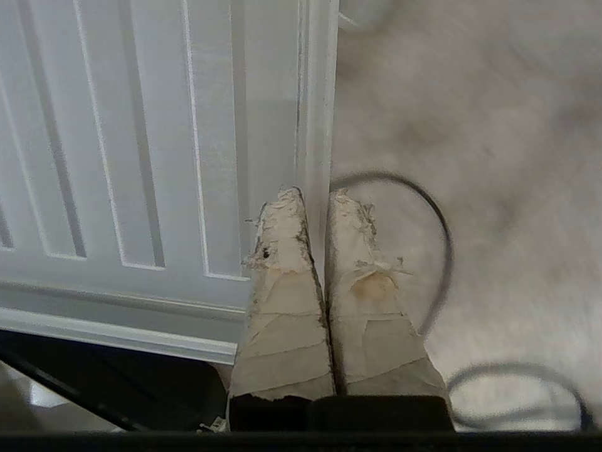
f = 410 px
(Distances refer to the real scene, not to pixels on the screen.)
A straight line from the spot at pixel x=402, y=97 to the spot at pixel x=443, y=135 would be 66 mm long.
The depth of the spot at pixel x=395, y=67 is 448 mm.
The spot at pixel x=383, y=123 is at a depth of 470 mm.
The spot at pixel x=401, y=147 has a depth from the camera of 478 mm.
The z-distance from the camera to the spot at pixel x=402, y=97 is 459 mm.
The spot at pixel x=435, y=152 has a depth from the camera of 481 mm.
